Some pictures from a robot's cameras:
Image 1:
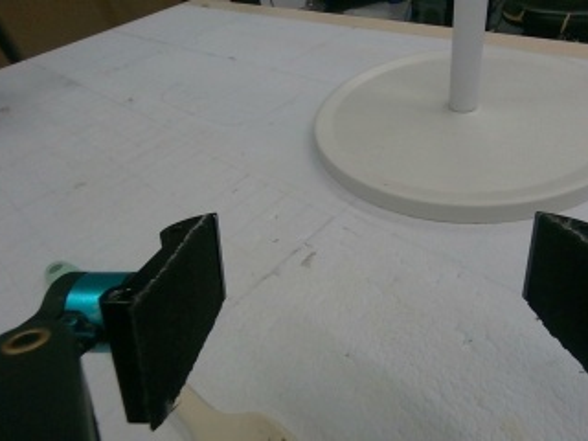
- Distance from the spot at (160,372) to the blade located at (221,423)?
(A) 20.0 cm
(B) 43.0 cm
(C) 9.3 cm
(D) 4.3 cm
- (C) 9.3 cm
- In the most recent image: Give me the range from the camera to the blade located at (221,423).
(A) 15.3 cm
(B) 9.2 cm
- (A) 15.3 cm
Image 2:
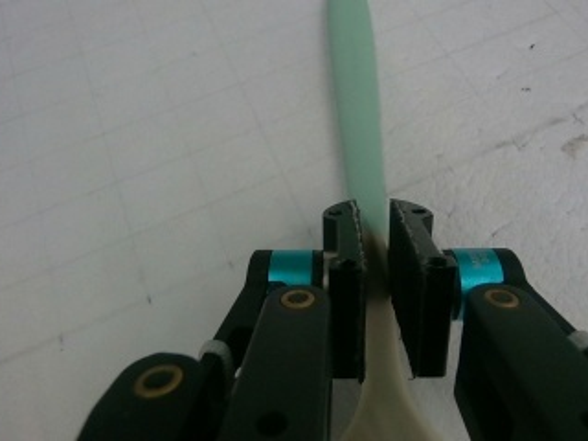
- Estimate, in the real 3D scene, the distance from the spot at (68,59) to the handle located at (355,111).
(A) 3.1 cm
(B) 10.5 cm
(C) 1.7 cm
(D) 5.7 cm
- (B) 10.5 cm
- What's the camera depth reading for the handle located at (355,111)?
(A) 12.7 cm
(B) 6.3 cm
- (A) 12.7 cm
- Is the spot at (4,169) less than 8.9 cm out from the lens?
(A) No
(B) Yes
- (A) No
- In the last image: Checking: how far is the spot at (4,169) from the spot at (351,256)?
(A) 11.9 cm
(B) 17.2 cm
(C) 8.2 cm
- (A) 11.9 cm
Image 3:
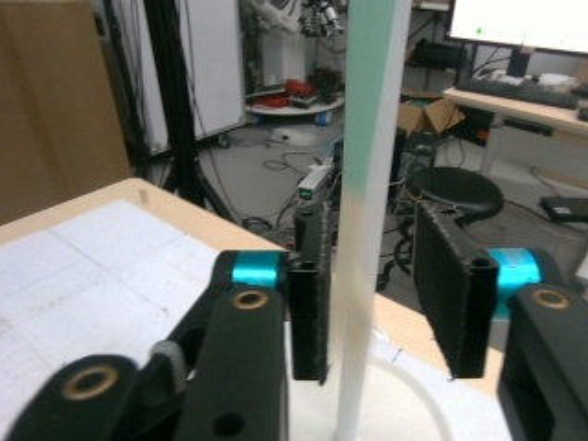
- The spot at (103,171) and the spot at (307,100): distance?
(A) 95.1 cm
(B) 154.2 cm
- (B) 154.2 cm
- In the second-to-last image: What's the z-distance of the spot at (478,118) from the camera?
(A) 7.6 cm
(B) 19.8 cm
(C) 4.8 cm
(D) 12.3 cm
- (D) 12.3 cm
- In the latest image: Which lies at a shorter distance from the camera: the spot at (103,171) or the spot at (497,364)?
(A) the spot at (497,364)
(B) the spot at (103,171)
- (A) the spot at (497,364)
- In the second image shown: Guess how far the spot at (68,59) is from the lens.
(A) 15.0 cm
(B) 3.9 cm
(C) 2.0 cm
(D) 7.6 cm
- (A) 15.0 cm
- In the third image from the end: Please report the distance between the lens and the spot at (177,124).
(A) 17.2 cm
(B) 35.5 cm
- (B) 35.5 cm
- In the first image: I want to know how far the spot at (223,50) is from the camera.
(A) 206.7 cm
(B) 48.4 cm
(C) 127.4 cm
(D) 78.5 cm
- (B) 48.4 cm
